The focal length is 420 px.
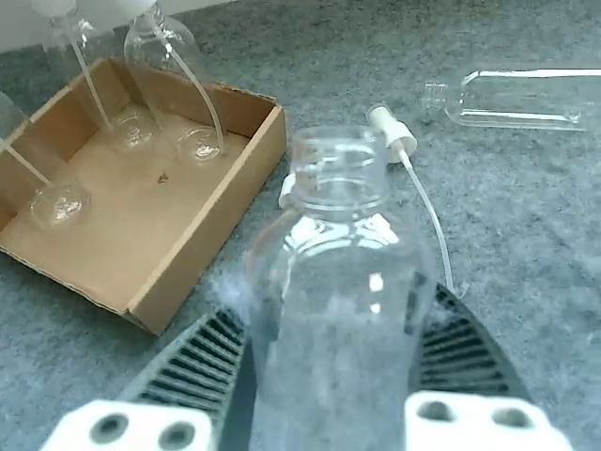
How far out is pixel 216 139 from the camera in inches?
12.24

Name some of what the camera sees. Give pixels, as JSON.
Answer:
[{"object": "uncapped clear bottle", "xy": [338, 254]}]

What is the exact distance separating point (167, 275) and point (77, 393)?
8.0 cm

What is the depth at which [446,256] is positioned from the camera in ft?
0.77

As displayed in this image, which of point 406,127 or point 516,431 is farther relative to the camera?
point 406,127

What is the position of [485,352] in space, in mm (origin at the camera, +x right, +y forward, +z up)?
(41, 94, -28)

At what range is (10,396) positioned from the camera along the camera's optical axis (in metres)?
0.22

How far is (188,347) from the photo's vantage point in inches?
3.98

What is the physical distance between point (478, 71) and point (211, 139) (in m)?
0.21

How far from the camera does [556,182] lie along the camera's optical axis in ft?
0.89

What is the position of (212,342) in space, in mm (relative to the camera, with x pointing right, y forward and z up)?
(-21, 104, -29)

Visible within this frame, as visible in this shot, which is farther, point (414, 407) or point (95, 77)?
point (95, 77)

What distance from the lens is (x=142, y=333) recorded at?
0.24m

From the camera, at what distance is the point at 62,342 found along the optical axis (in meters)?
0.24

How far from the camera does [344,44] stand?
1.190ft

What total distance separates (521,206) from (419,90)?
0.12 metres

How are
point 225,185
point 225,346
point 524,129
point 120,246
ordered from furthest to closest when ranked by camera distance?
point 524,129 > point 120,246 > point 225,185 > point 225,346

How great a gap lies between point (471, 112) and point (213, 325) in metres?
0.27
